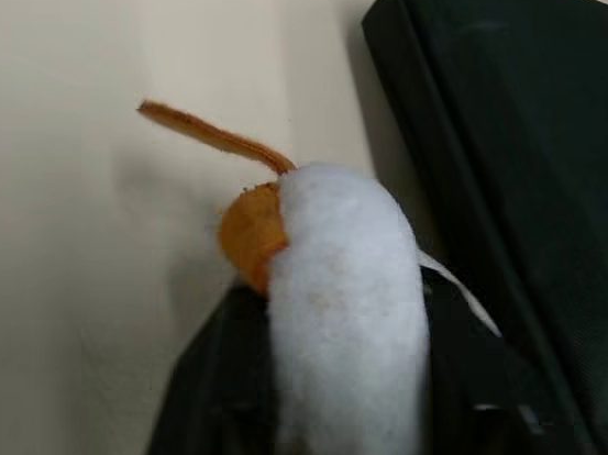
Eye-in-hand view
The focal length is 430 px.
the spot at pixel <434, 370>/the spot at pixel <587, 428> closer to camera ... spot at pixel <434, 370>
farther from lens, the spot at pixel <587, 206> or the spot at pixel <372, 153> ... spot at pixel <372, 153>
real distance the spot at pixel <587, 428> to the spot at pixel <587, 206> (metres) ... 0.058
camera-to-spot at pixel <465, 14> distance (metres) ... 0.145
